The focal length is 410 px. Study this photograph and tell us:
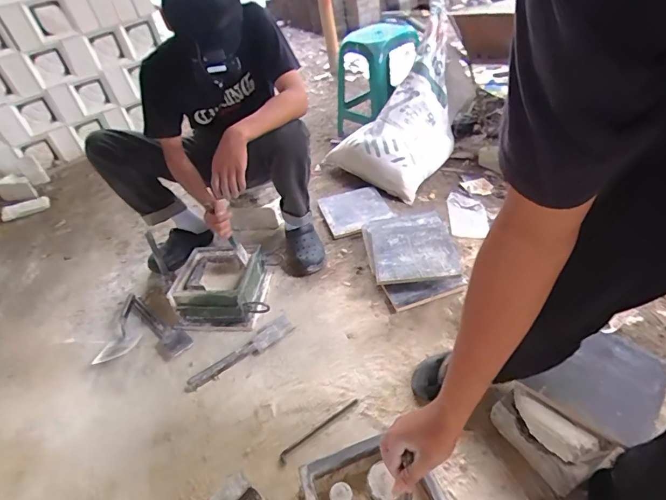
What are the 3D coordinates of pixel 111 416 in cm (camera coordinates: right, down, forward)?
(-56.3, 42.2, 105.1)

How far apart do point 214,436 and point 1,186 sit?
4.789 feet

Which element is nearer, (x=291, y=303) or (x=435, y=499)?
(x=435, y=499)

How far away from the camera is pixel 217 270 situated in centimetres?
126.6

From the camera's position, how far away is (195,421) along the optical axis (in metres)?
1.036

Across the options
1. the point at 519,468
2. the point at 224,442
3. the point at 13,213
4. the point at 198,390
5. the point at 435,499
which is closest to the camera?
the point at 435,499

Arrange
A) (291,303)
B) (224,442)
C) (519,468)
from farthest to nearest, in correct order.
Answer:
(291,303), (224,442), (519,468)

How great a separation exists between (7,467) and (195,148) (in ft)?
3.129

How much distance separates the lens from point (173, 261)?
4.694 feet

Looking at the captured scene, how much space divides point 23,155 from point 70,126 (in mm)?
227

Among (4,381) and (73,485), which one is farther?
(4,381)

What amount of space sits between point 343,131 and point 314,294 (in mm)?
1223

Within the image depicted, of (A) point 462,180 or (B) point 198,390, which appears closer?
(B) point 198,390

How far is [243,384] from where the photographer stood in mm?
1094

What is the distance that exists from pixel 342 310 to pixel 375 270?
0.159 meters

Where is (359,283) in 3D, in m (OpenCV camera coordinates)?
(0.085, 0.107, 1.320)

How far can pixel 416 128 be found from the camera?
168.6cm

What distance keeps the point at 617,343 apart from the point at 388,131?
3.622 ft

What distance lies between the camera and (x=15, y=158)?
1.786 metres

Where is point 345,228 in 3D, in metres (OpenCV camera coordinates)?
(0.046, -0.078, 1.514)

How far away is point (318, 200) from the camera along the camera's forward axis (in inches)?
66.41

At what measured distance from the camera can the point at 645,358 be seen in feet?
2.900

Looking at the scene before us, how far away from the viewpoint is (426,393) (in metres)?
0.987
